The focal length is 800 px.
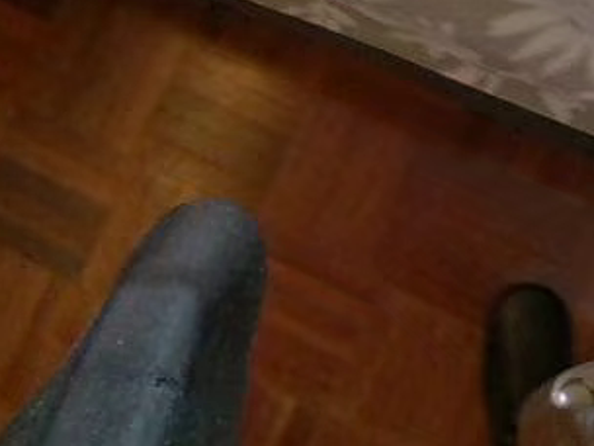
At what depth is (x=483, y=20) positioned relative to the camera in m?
0.353

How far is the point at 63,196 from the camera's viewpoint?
29.30 inches

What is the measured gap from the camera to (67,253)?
740 mm

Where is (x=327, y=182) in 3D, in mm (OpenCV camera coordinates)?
(25, -35, 691)

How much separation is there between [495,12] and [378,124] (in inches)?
13.28

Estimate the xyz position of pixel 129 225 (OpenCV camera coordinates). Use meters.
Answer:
(-0.150, 0.003, 0.728)

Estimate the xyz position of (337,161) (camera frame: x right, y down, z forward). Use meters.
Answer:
(0.034, -0.054, 0.688)

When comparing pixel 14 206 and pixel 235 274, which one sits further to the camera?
pixel 14 206

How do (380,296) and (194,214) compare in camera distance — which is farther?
(380,296)

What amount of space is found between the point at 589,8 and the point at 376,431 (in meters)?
0.465

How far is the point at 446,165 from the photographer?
666 mm

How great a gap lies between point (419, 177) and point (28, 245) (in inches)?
14.27

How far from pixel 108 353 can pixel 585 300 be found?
2.078 ft

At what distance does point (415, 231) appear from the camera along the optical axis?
0.674 m

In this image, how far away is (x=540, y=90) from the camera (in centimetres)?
38.9

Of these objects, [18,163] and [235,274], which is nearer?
[235,274]

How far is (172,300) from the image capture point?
2.96 inches

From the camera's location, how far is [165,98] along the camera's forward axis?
2.374ft

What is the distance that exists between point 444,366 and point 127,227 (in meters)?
0.308

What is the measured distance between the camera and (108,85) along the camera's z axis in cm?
73.7

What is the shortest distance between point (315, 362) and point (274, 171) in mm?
172
